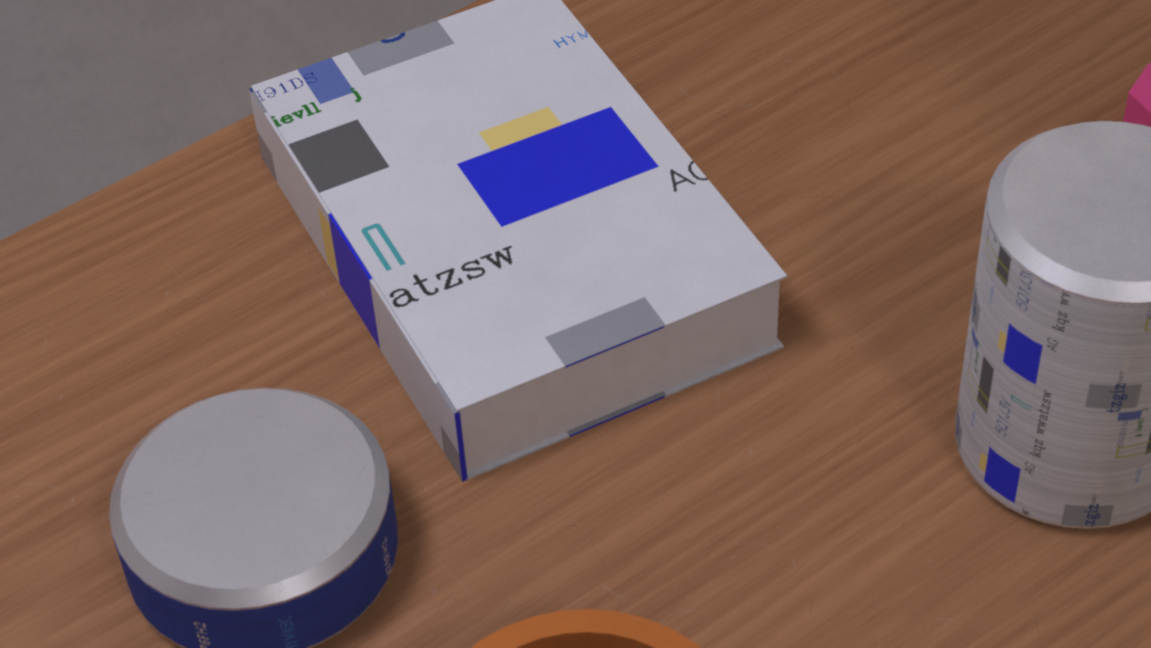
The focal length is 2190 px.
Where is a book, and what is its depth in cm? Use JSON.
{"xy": [515, 228], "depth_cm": 73.3}
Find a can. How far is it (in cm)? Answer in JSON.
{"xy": [255, 521], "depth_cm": 65.3}
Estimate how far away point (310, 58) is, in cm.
214.8
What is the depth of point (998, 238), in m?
0.622
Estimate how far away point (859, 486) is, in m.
0.698
